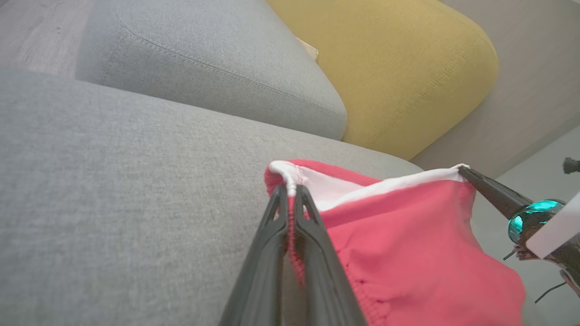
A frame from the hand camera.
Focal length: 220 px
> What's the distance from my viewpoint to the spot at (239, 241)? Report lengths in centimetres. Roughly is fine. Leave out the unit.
12
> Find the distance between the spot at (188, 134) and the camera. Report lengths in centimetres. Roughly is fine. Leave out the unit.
16
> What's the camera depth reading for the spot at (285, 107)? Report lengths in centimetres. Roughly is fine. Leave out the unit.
46
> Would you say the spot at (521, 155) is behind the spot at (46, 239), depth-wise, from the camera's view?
yep
